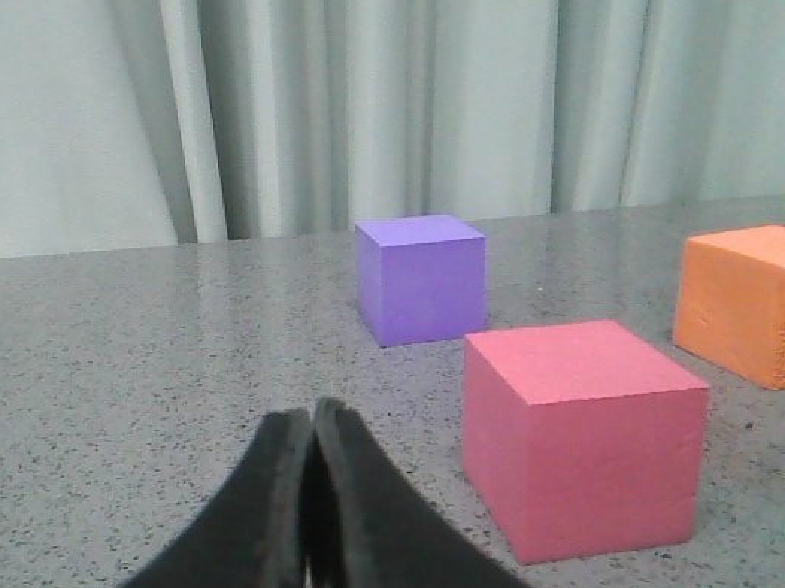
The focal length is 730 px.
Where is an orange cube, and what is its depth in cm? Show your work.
Pixel: (730, 311)
Endpoints: (729, 232), (729, 369)
Size in the image = 369 - 232 = 137 px
True size ≈ 6.9 cm
Depth = focal length · true size / size in the image = 730 · 6.9 / 137 = 36.8 cm
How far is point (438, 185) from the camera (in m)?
0.700
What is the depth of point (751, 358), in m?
0.353
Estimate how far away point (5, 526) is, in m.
0.276
